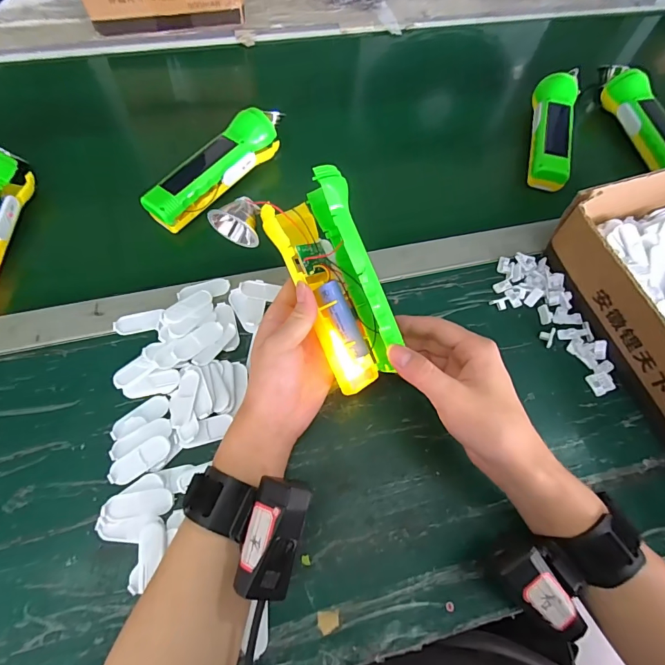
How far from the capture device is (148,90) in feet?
2.037

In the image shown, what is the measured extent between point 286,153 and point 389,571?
0.912m

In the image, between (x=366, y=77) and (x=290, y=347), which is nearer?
(x=290, y=347)

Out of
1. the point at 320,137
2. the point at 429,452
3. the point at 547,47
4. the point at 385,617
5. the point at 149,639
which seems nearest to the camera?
the point at 149,639

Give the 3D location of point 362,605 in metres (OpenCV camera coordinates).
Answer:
(0.022, 0.204, 0.302)

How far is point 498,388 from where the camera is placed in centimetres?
28.4

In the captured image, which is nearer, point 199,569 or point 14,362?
point 199,569

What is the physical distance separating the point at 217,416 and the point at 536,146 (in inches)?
19.09

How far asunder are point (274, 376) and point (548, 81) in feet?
1.789

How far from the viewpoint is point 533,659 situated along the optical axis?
15.23 inches

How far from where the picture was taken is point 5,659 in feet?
0.893

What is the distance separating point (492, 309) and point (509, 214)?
0.779 meters

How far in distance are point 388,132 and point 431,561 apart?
97.9 cm

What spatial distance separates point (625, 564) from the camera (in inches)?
10.24

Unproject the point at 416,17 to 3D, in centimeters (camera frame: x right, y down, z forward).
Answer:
(13.2, -49.6, 63.5)

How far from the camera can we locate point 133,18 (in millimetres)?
551

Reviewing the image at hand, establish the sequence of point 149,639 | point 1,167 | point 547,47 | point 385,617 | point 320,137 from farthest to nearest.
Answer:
point 320,137, point 547,47, point 1,167, point 385,617, point 149,639

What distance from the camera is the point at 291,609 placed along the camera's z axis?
0.299 meters

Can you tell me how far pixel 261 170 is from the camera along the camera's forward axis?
19.66 inches

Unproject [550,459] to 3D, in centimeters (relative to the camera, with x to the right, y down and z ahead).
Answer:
(14.8, 8.6, 27.6)

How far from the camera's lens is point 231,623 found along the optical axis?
10.22 inches

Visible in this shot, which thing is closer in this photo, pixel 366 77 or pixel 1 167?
pixel 1 167

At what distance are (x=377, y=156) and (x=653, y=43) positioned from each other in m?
0.577
